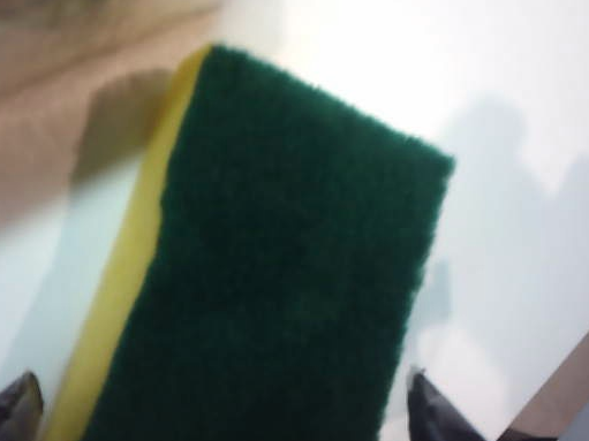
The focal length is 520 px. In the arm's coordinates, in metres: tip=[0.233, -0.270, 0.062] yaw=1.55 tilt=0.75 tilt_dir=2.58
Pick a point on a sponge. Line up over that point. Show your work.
Sponge: pixel (257, 349)
Spot straight below the gripper: (206, 380)
Error right in the picture ≈ 0.011 m
Error up in the picture ≈ 0.005 m
Picture right, in the arm's axes = (cos(yaw), sin(yaw)) = (cos(1.55), sin(1.55)) = (0.021, 1.000)
Picture up, in the arm's axes = (-sin(yaw), cos(yaw)) = (-1.000, 0.021)
Move = error right * picture right + error up * picture up = 0.011 * (0.021, 1.000) + 0.005 * (-1.000, 0.021) = (-0.005, 0.011) m
Goal = tip + move = (0.233, -0.270) + (-0.005, 0.011) = (0.228, -0.259) m
Length of the move = sqrt((-0.005)^2 + 0.011^2) = 0.012 m
Lined up already (within 0.02 m)? 0.012 < 0.02, so yes
